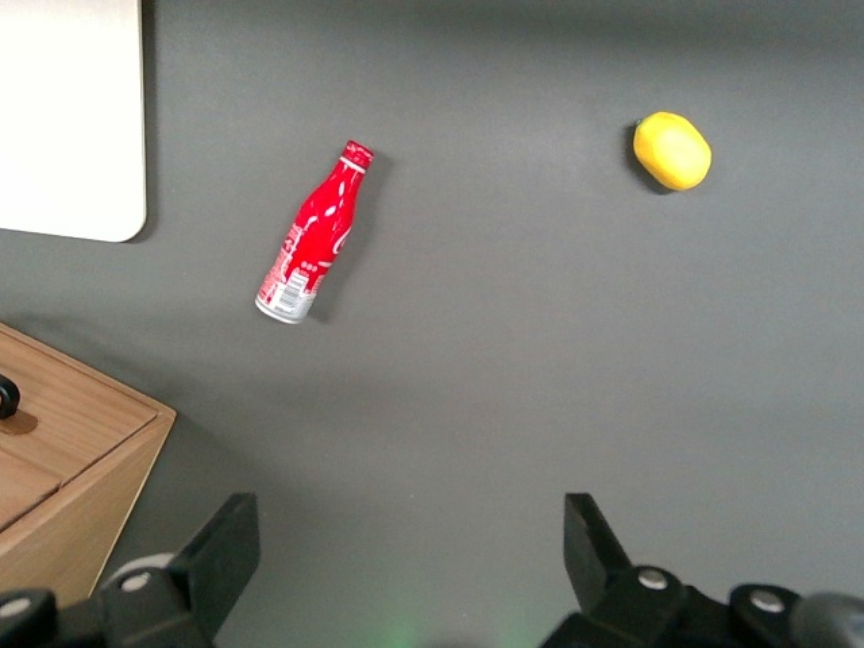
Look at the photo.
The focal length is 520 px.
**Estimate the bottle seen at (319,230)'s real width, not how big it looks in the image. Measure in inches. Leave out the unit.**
2

